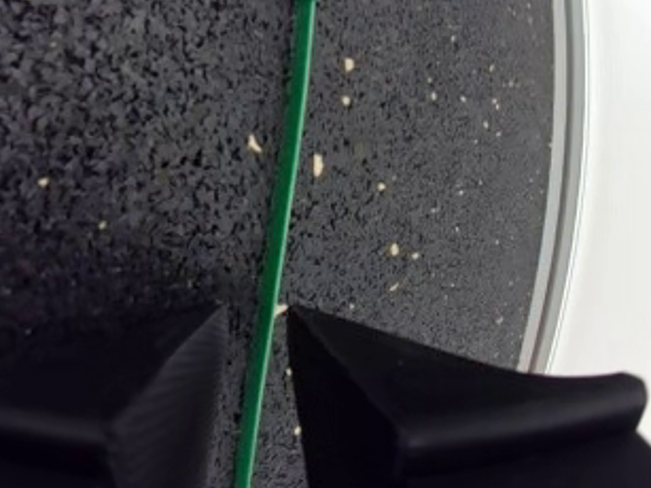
The estimated distance from the surface at <26, 60> to the surface at <637, 88> is 22.7 inches.
The surface at <283, 13> sits 4.4 inches from the camera.
The estimated depth of the surface at <249, 281> from the camera is 4.7 inches.
The estimated depth of the surface at <637, 88> from the camera is 17.5 inches.
The estimated depth of the surface at <136, 217> from the camera is 3.5 inches.
Measured from the camera, the farther of the surface at <26, 60> and the surface at <637, 200> is the surface at <637, 200>.
The surface at <471, 124> has a depth from the camera of 9.0 inches.
In the real scene, the surface at <249, 281> and the surface at <637, 200> are separated by 20.4 inches, point to point.
